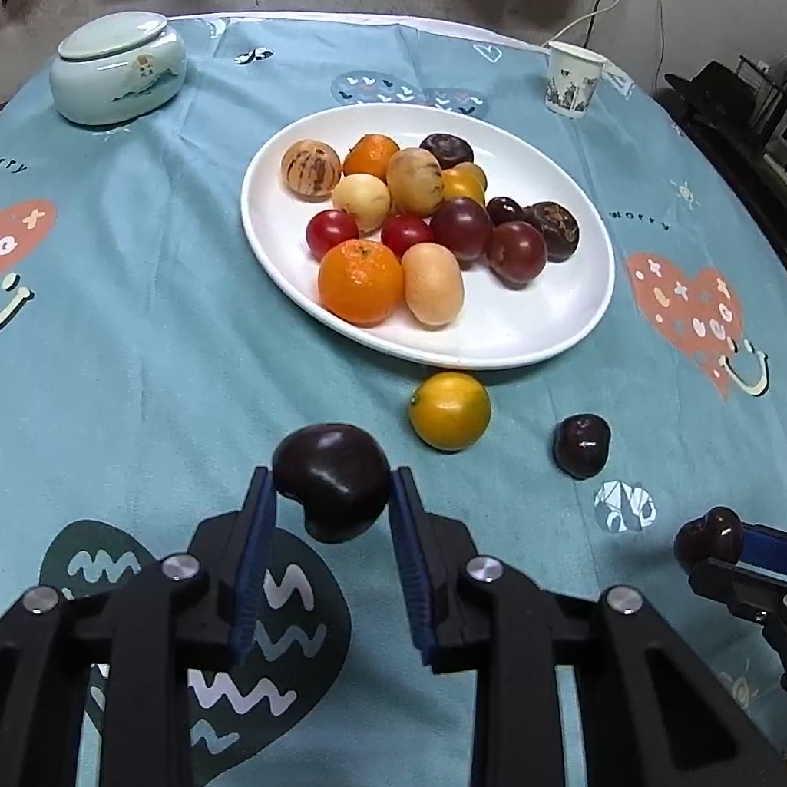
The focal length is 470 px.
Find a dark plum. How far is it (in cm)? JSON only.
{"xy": [330, 481], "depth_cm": 11.1}
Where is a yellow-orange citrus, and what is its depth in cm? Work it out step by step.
Pixel: (448, 409)
Opposite edges: (432, 448), (468, 375)
Span in the image = √((468 − 432)² + (448 − 375)²) = 81 px
Physical span ≈ 3.9 cm
Depth = focal length × physical span ÷ span in the image = 470 × 3.9 ÷ 81 = 22.6 cm
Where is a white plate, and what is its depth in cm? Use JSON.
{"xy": [546, 325], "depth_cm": 27.0}
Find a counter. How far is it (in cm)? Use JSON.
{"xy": [116, 363], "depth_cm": 24.0}
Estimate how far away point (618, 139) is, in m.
0.439
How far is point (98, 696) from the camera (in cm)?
15.1
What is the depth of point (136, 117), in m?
0.373
